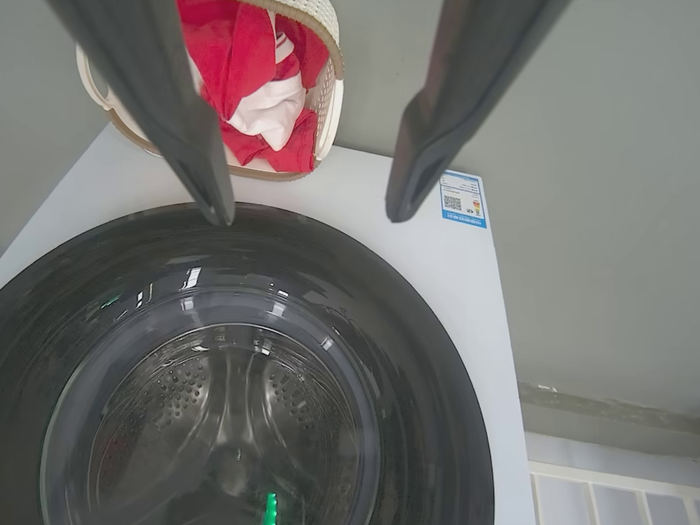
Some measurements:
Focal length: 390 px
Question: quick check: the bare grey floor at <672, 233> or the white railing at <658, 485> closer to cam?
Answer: The bare grey floor.

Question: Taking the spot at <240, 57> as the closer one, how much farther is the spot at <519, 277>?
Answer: About 39.2 cm.

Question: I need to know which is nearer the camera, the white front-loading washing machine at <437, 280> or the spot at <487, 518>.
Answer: The spot at <487, 518>.

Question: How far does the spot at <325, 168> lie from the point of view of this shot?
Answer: About 59.5 cm.

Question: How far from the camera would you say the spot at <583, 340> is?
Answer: About 96.8 cm.

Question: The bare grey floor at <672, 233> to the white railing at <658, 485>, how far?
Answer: About 84.9 cm.

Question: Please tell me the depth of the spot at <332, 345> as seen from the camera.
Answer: About 45.6 cm.

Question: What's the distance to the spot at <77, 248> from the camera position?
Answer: About 38.1 cm.

